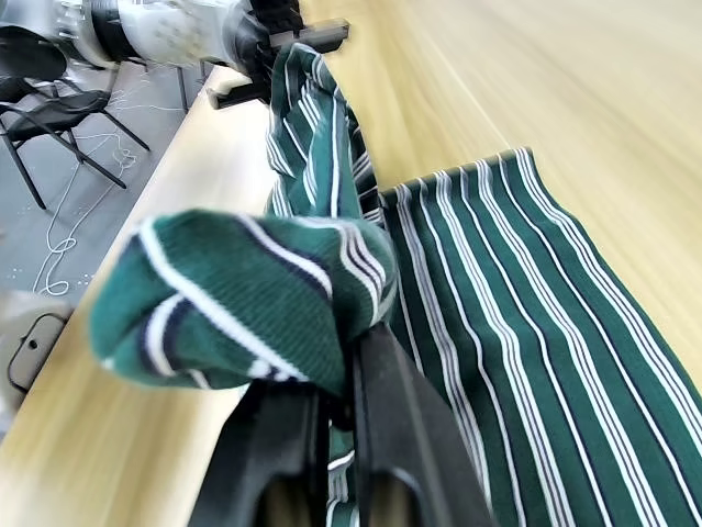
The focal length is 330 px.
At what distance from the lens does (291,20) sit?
0.28 meters

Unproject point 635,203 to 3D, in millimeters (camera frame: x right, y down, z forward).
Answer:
(221, -46, 260)

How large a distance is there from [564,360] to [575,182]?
0.546 feet

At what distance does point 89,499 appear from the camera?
0.21 metres

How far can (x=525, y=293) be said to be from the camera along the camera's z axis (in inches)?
9.24

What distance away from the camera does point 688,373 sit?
0.18 meters

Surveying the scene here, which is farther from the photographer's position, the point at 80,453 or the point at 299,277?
the point at 80,453

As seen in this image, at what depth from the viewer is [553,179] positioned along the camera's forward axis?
0.29 m

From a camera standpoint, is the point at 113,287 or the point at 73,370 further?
the point at 73,370

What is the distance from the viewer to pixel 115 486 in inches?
8.45

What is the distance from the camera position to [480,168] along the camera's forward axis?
32.2 centimetres

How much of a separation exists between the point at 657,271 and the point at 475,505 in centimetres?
24.8

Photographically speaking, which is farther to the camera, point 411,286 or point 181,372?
point 411,286

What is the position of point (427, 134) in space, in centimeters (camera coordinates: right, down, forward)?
(8.6, -14.4, 38.3)

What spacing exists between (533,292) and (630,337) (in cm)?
5.9

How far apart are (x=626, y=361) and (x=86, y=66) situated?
48.0 centimetres

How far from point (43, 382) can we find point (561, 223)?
0.45 m

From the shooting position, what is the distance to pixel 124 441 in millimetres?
233

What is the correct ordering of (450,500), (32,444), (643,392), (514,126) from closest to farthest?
(450,500)
(643,392)
(32,444)
(514,126)

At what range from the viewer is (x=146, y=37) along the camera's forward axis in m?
0.30

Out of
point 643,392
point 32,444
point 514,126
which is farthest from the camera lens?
point 514,126

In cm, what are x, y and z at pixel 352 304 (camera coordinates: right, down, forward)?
(0.0, 0.9, 6.8)

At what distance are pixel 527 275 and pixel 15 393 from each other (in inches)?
16.86
